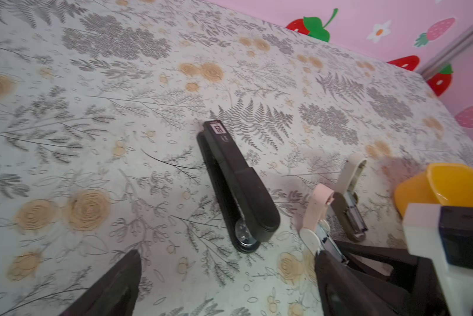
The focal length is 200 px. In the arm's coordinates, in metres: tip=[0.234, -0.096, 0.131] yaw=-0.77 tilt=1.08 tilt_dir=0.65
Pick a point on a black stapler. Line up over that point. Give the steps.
Black stapler: pixel (251, 218)
Spot straight below the gripper: (191, 277)
Error right in the picture: about 0.044 m
Error up in the picture: about 0.041 m
Picture right, in the arm's axes = (cos(yaw), sin(yaw)) = (cos(-0.77), sin(-0.77)) = (0.718, -0.696)
Picture up, in the arm's axes = (-sin(yaw), cos(yaw)) = (0.696, 0.718)
Move = error right * picture right + error up * picture up = 0.044 * (0.718, -0.696) + 0.041 * (0.696, 0.718) = (0.060, -0.001) m
New position = tip + move = (0.234, -0.096) + (0.060, -0.001) = (0.294, -0.097) m
Distance to move = sqrt(0.060^2 + (-0.001)^2) = 0.060 m
Lined up already (within 0.02 m)? 0.060 >= 0.02, so no
